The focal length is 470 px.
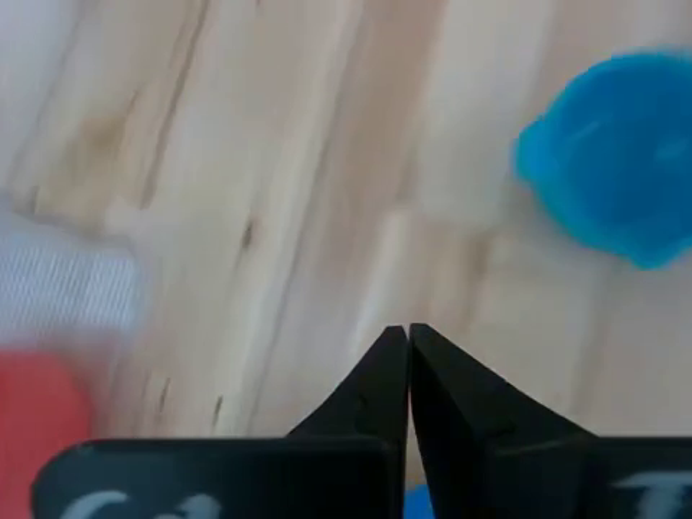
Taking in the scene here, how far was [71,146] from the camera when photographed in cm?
23.7

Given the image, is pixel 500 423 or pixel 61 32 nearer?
pixel 500 423

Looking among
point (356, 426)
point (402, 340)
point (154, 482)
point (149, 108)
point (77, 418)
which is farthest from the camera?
point (149, 108)

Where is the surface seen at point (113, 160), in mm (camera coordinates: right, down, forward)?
(-113, -48, 230)

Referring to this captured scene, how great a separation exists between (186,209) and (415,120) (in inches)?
4.38

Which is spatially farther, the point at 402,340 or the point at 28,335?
the point at 28,335

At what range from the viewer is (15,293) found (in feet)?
0.768

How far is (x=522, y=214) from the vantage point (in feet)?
0.604

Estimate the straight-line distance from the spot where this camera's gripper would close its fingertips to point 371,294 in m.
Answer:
0.086

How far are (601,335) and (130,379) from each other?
0.659 ft

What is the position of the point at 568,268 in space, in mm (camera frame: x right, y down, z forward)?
(87, 4, 178)

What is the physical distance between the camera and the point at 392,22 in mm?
206

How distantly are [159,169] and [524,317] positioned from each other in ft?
0.579

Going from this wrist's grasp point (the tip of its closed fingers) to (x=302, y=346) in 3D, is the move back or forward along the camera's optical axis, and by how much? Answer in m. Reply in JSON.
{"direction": "forward", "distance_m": 0.089}

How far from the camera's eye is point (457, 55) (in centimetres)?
19.8

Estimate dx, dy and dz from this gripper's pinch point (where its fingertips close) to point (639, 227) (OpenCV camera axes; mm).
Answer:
(80, -31, 36)

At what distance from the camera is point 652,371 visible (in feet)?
0.548

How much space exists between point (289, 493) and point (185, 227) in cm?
19.7

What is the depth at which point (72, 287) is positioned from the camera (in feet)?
0.744

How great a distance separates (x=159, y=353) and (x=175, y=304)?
0.076 feet

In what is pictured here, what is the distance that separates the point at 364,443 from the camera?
3.5cm

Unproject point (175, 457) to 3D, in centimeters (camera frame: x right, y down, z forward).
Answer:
(-1.3, 1.5, 3.5)

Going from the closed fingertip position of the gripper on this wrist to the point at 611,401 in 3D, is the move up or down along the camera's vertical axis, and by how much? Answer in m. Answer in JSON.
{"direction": "down", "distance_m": 0.033}

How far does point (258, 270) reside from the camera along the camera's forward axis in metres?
0.207

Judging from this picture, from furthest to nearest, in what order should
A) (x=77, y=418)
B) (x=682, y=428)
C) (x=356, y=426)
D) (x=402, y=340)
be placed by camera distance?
(x=77, y=418) > (x=682, y=428) > (x=402, y=340) > (x=356, y=426)

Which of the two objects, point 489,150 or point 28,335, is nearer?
point 489,150
